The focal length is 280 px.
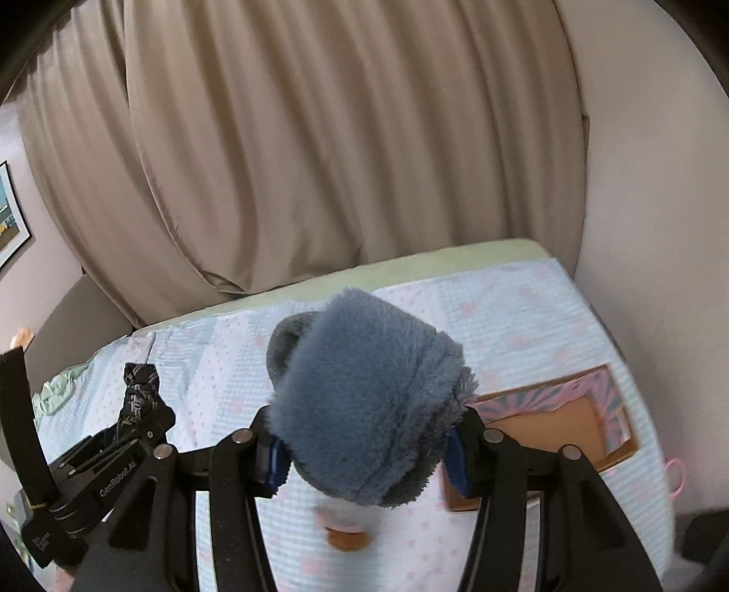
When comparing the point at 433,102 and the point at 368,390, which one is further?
the point at 433,102

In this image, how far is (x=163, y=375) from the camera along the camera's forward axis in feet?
2.563

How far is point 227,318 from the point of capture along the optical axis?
0.892 m

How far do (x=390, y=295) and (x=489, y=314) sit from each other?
10.55 inches

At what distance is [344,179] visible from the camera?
77.1 cm

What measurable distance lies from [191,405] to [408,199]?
2.927 feet

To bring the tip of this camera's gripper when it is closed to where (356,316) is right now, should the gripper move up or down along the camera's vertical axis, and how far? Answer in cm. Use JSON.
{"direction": "up", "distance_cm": 3.5}

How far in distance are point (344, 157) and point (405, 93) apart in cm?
25.8

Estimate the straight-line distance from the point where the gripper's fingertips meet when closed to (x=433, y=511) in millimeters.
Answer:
392

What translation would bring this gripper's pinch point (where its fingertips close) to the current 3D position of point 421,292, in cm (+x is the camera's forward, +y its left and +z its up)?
(60.3, -14.8, 8.6)

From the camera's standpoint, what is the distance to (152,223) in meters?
0.755

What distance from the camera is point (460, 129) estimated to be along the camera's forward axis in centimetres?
64.7

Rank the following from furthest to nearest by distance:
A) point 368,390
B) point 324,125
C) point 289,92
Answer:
point 324,125
point 289,92
point 368,390

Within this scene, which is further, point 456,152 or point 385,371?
point 456,152

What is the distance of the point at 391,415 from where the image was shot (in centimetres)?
7.8

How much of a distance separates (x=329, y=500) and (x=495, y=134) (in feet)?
3.339

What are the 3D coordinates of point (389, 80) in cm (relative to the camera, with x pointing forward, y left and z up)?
(54.9, -6.4, 60.6)

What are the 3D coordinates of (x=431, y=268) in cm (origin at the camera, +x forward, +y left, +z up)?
(80.1, -19.5, 12.4)

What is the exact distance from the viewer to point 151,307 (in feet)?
3.378

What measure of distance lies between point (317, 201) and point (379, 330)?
787mm

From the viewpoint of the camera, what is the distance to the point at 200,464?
0.213 feet

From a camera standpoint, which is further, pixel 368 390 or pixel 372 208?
pixel 372 208

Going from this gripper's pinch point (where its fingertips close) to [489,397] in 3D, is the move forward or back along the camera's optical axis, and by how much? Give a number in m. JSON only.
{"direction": "forward", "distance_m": 0.264}

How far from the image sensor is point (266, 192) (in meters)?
0.742

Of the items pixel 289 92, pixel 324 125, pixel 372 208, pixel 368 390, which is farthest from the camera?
pixel 372 208

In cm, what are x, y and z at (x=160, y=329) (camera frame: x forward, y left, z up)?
(98.5, 89.5, -8.2)

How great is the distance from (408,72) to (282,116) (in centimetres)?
35.5
